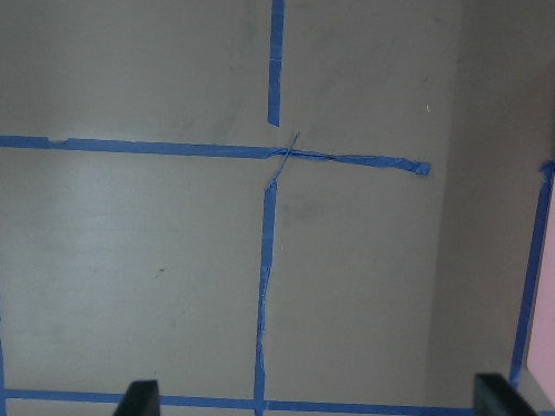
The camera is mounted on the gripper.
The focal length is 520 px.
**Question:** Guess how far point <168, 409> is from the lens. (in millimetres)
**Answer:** Approximately 485 mm

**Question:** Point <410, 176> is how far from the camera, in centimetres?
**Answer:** Approximately 43.9 cm

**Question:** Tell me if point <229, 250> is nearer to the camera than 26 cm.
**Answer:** No

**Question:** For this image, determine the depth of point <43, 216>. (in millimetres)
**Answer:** Approximately 445 mm

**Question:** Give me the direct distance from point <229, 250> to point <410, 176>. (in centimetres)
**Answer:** Approximately 16.8 cm

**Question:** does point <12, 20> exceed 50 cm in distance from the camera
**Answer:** No

